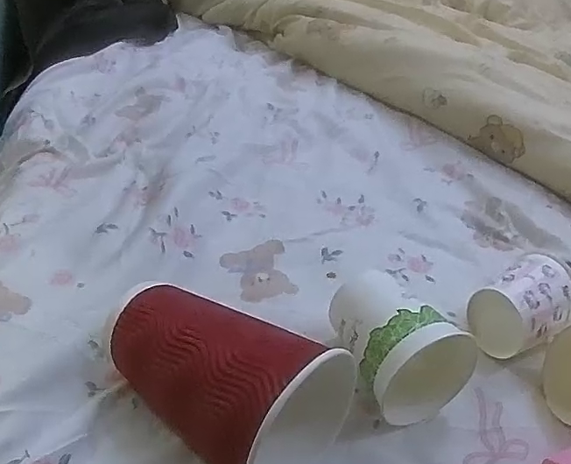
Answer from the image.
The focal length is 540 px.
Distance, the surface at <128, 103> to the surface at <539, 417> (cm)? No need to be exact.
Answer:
50 cm.
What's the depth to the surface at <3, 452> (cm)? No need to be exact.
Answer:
24 cm.
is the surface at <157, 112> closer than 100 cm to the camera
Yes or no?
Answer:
Yes.
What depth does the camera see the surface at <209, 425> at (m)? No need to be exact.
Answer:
0.24 m.
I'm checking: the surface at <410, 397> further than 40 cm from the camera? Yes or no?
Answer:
No.
